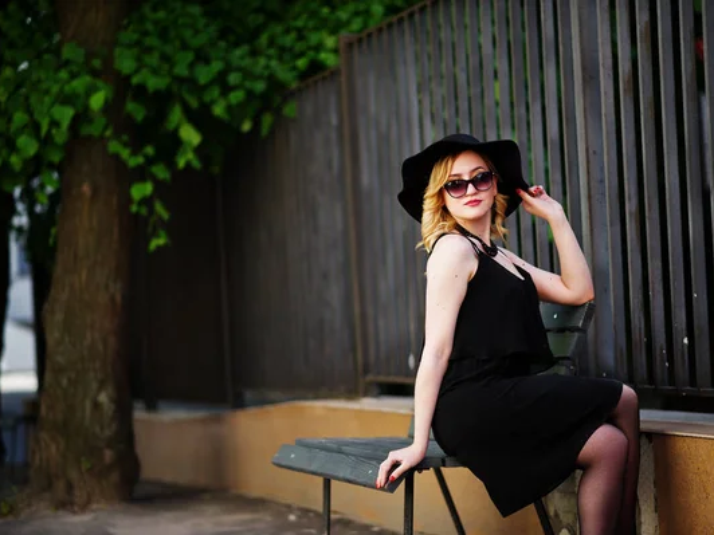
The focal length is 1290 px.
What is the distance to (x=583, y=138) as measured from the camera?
530 centimetres

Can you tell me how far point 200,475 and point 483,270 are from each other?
208 inches

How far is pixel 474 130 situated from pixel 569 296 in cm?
183

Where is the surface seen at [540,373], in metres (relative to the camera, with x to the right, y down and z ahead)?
(0.68, 0.39, 4.78)

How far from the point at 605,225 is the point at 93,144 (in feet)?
13.0

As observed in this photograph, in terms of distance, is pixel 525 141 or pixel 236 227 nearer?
pixel 525 141

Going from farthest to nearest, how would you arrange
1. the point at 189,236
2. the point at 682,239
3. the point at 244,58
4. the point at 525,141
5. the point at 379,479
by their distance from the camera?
the point at 189,236, the point at 244,58, the point at 525,141, the point at 682,239, the point at 379,479

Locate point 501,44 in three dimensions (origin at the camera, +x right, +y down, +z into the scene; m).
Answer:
(0.67, -1.04, 6.02)

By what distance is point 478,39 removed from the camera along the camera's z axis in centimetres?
640

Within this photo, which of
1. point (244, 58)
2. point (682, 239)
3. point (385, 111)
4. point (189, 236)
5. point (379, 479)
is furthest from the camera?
point (189, 236)

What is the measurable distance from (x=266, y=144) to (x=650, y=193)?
178 inches

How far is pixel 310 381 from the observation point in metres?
8.53

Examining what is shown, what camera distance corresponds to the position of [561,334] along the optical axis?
4.79 metres

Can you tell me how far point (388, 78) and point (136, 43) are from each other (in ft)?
6.34

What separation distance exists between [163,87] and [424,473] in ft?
10.7

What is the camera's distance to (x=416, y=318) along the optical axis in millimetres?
6979

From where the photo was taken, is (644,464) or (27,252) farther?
(27,252)

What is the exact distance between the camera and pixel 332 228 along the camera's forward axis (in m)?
8.14

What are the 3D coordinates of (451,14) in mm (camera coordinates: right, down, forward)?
(479, -1285, 6540)

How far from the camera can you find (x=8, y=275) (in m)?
11.6

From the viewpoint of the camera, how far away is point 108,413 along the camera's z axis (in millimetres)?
8057

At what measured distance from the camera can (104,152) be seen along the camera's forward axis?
26.6 ft
